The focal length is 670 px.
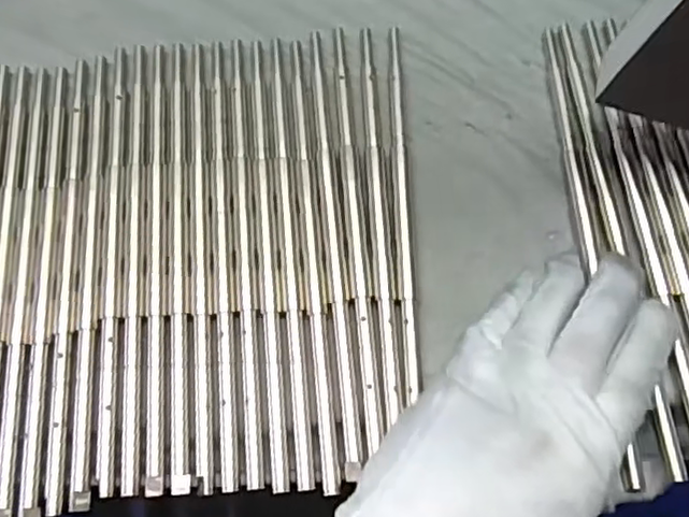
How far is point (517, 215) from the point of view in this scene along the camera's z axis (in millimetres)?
309

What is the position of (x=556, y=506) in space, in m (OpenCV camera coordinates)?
(0.071, 0.083, 0.230)

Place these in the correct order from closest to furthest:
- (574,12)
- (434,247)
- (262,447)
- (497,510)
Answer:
(497,510) < (262,447) < (434,247) < (574,12)

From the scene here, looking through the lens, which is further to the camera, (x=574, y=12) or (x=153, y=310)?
(x=574, y=12)

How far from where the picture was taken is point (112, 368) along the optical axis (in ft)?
0.939

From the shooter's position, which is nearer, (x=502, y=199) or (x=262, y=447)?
(x=262, y=447)

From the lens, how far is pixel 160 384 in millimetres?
284

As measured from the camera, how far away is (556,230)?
306mm

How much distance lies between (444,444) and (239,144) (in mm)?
168

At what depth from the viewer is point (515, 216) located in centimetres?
30.9

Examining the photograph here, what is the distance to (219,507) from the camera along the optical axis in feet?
1.070

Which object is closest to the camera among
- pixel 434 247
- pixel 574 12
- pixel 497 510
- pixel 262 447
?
pixel 497 510

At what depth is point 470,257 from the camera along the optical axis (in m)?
0.302

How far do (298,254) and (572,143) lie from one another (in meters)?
0.139

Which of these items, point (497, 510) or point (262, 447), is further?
point (262, 447)

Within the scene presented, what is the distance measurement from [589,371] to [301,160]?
0.509 feet

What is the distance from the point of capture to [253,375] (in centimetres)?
28.4

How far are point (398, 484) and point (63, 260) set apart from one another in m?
0.176

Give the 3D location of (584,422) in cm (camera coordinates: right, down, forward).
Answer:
(8.5, 5.8, 24.1)

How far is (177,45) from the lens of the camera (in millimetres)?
340

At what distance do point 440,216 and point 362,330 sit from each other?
0.215 feet

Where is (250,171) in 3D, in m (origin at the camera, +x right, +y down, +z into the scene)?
(-0.044, -0.041, 0.315)

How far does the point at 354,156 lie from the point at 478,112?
66 mm
